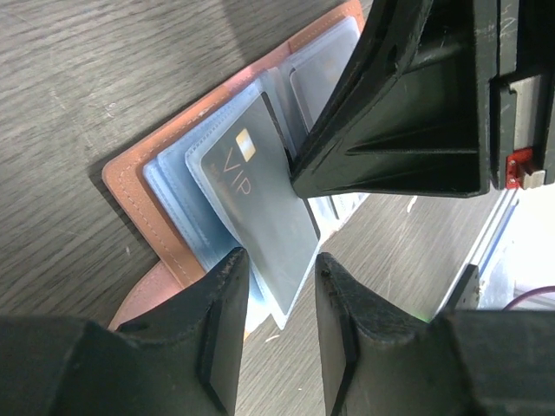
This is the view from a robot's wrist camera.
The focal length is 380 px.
the point at (291, 361) camera distance: 0.215 meters
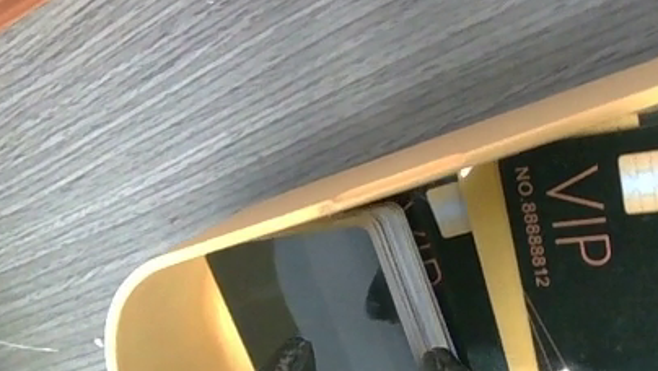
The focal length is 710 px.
the point at (407, 174) camera distance: 0.128 meters
